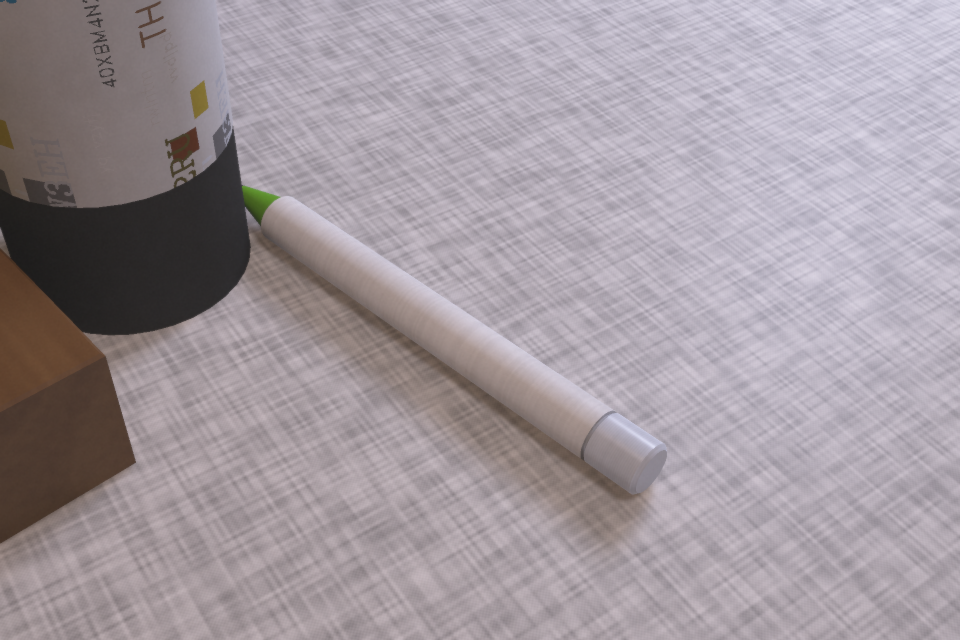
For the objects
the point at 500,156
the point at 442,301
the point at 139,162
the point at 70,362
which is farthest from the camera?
the point at 500,156

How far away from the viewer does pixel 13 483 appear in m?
0.23

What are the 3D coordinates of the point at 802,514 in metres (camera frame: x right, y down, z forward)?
(0.070, 0.042, 0.245)

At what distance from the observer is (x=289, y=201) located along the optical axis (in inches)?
11.73

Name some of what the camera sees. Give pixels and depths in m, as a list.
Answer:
- marker [463,343]: 0.263 m

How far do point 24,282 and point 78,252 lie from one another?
22 millimetres

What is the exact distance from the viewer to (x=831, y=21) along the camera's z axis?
0.40 meters

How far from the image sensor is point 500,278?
0.30 metres

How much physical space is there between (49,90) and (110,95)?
12mm

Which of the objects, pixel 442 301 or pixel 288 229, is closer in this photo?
pixel 442 301

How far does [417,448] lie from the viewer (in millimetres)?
255

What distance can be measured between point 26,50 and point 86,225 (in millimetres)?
45

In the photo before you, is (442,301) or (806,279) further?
(806,279)

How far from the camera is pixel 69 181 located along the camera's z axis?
245 mm

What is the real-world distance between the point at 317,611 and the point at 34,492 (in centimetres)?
6.4

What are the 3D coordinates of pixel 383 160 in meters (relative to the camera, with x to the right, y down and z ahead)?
(-0.029, -0.048, 0.334)

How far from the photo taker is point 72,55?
225 millimetres

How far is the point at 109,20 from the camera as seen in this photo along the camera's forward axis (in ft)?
0.73
